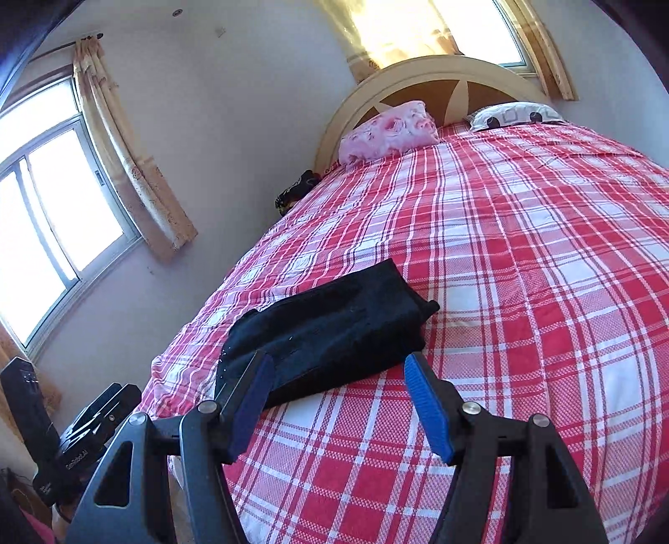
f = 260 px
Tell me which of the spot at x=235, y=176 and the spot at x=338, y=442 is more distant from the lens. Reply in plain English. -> Of the spot at x=235, y=176 and the spot at x=338, y=442, the one farther from the camera is the spot at x=235, y=176.
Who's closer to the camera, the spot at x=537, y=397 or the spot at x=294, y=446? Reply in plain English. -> Between the spot at x=537, y=397 and the spot at x=294, y=446, the one closer to the camera is the spot at x=537, y=397.
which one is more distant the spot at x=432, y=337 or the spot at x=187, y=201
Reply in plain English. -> Comparing the spot at x=187, y=201 and the spot at x=432, y=337, the more distant object is the spot at x=187, y=201.
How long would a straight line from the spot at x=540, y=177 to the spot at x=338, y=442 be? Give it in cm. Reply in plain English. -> The distance from the spot at x=540, y=177 to the spot at x=338, y=442 is 64.9 centimetres.
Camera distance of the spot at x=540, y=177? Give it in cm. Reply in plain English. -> The distance between the lens and the spot at x=540, y=177 is 41.4 centimetres.
